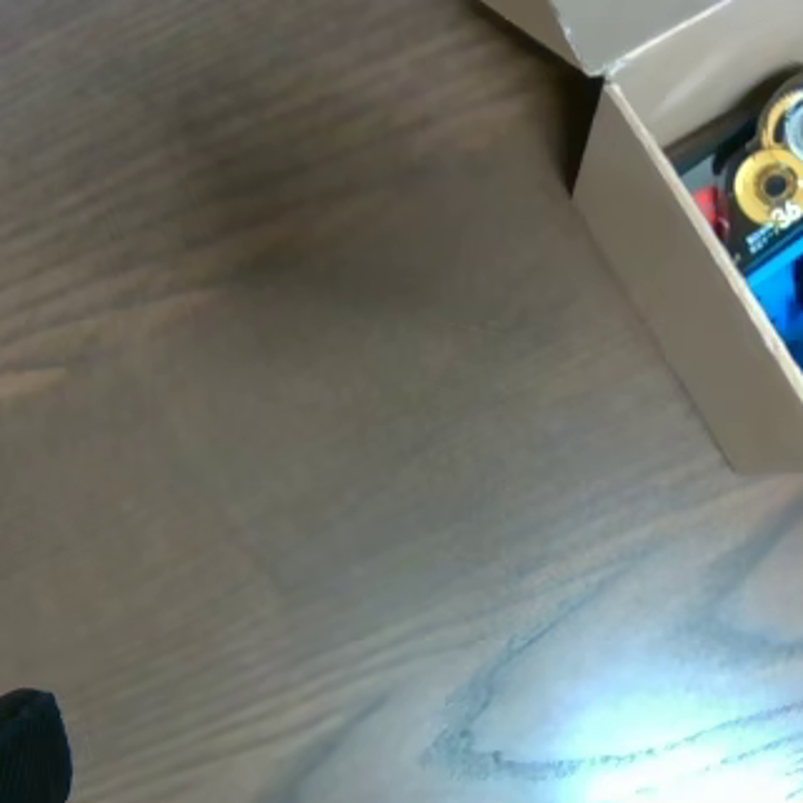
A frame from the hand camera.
Lining up with the box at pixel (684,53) — what's the left/right and up/down move for the gripper, in meters? right 0.079; up 0.073
What forward distance along the approach axis separates the fingertips from the box, in meters? Leave out the unit. 0.209
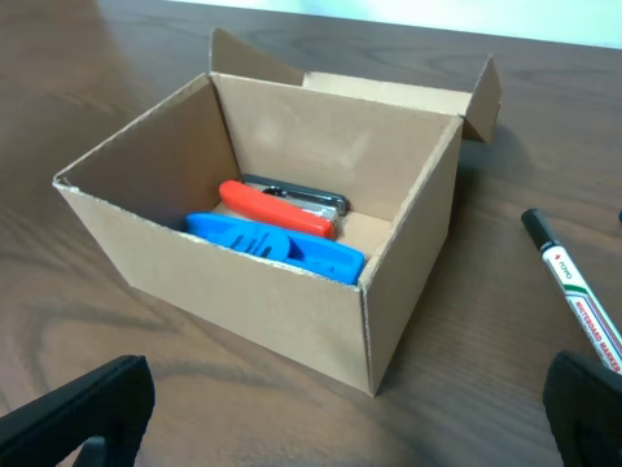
Lining up with the box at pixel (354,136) — what's the left/right and up/down move for the gripper, in meters? right 0.006; up 0.012
What forward distance along the approach axis separates the fingertips from the box, in meters? Leave out the unit. 0.209
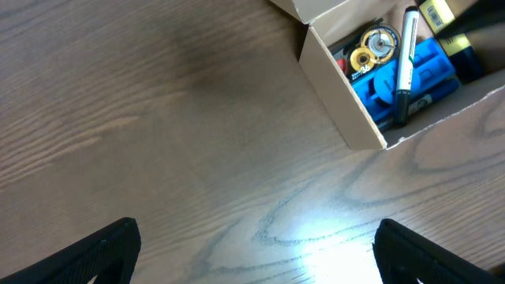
Lining up with the box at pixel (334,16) — what's the left/right and up/down move for the gripper, in meters? right 0.079; up 0.073
What forward distance along the approach axis separates the fingertips from the box, in meters? Leave out the unit. 0.209
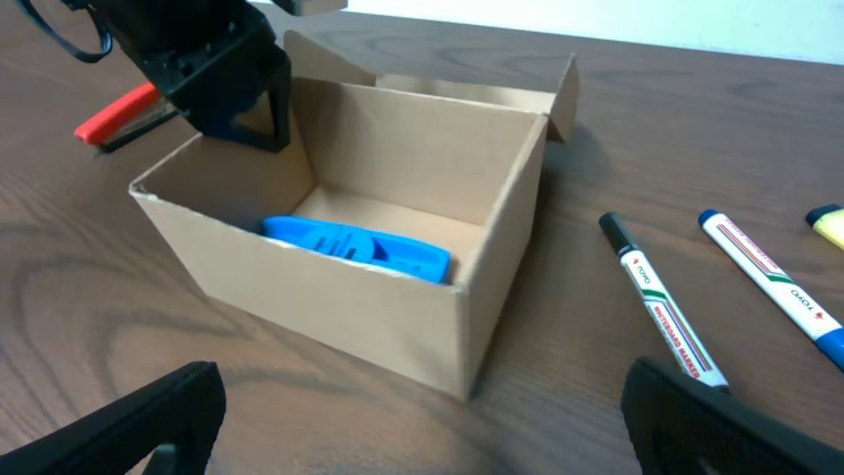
What forward distance along the approach axis separates the fingertips from the yellow highlighter, in meters? Leave out the unit. 0.191
